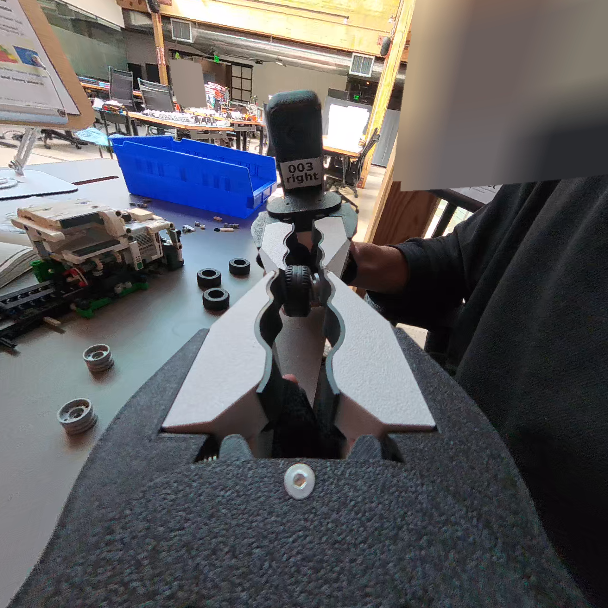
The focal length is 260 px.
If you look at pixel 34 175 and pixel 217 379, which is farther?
pixel 34 175

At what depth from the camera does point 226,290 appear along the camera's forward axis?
1.085ft

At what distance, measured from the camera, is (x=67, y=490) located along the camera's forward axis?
0.147 meters

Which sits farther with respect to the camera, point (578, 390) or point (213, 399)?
point (578, 390)

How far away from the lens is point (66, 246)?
0.247 metres

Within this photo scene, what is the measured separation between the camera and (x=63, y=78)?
459mm

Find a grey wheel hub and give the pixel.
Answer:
(316, 285)

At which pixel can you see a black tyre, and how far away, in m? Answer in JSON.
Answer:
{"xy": [296, 289], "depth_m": 0.140}

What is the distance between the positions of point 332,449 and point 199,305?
24.4 centimetres

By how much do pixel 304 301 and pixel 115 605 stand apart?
117mm

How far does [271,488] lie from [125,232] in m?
0.298

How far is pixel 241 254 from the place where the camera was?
16.43 inches

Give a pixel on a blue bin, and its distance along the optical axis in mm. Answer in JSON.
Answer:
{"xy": [197, 174], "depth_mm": 507}

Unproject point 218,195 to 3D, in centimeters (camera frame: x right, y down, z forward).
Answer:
(-17.6, -22.4, 52.7)

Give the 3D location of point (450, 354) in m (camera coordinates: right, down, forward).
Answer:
(0.224, 0.077, 0.390)

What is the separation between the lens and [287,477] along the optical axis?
5.1cm

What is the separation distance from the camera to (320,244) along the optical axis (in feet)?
0.613

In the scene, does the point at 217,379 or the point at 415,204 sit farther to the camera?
the point at 415,204

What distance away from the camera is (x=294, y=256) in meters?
0.252

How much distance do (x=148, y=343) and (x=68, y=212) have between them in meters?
0.140
